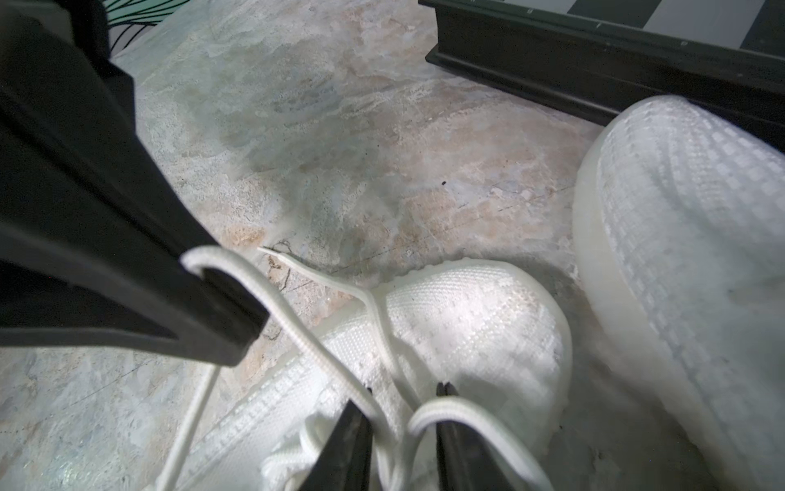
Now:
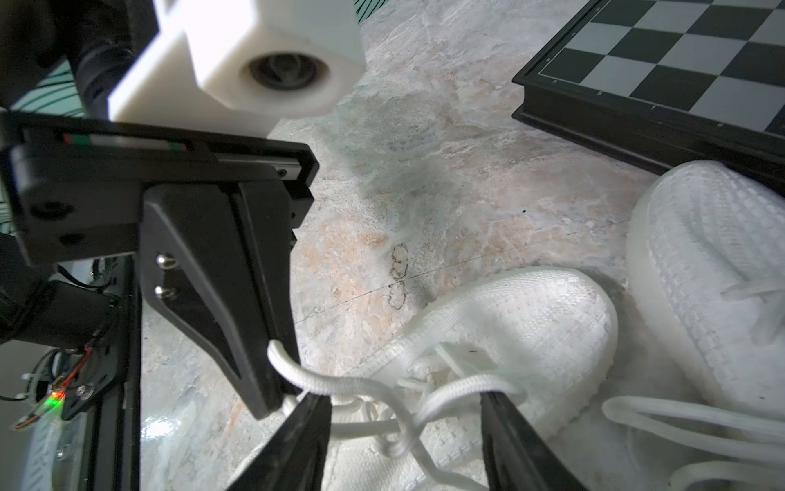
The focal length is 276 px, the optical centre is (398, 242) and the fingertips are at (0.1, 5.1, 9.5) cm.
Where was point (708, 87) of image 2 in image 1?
out of view
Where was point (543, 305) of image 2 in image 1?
[466, 325]
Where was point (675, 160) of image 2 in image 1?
[624, 103]
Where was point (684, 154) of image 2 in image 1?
[635, 93]
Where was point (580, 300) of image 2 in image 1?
[516, 317]
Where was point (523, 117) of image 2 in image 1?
[439, 59]
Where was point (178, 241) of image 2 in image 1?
out of view
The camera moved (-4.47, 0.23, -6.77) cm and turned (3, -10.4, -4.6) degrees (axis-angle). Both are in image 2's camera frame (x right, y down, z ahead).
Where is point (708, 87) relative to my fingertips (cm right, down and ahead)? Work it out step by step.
Same point in image 1: out of view, so can't triangulate
Depth by eye ~ 17.9 cm
Right of the camera ~ 20.2 cm
Down from the camera ~ -9.4 cm
From the fingertips = (right, down, depth) - fingertips = (20.2, -9.4, 17.9) - (0.1, 5.1, 9.5) = (20.1, -14.5, 8.4) cm
Would closing now pinch that exact spot? no
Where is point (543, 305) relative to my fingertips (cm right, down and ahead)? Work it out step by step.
Same point in image 1: (466, 325)
Lens distortion: small
Corrected for the turn = (466, 325) rotated by (-3, 10.4, 4.6) degrees = (516, 355)
Parallax in y = 355 - 305 = 50 px
Pixels from centre = 355 - 242 = 113 px
Depth = (focal length * move down - pixels from centre * move ahead) / parallax = (276 * 0.23 - 113 * (-6.77)) / 50 = (63.48 - (-765.01)) / 50 = 828.49 / 50 = 16.6 cm
Right of the camera ~ 8.7 cm
Down from the camera ~ 3.5 cm
From the fingertips = (right, down, depth) - fingertips = (8.7, 3.5, 16.6) - (0.1, 5.1, 9.5) = (8.6, -1.6, 7.1) cm
Would closing now pinch that exact spot? no
